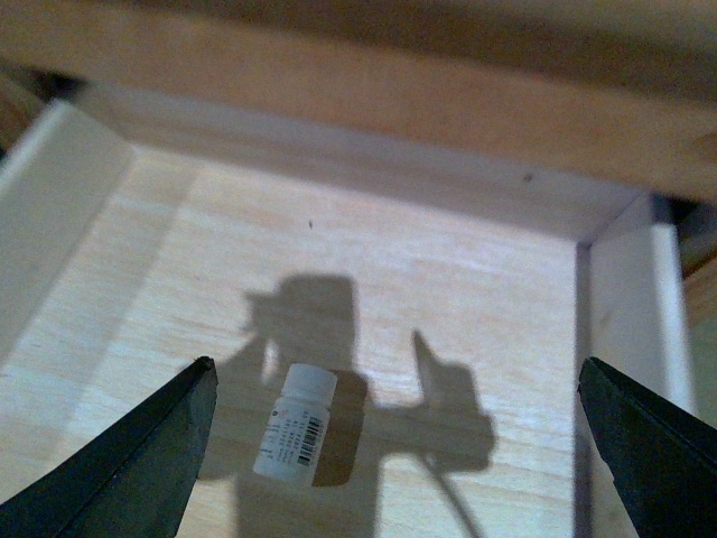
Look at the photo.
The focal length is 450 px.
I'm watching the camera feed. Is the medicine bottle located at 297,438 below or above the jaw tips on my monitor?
below

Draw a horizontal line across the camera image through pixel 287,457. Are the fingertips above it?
yes

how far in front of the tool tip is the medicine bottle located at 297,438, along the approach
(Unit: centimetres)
roughly 6.8 cm

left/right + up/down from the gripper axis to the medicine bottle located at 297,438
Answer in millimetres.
left by 37 mm, down by 104 mm

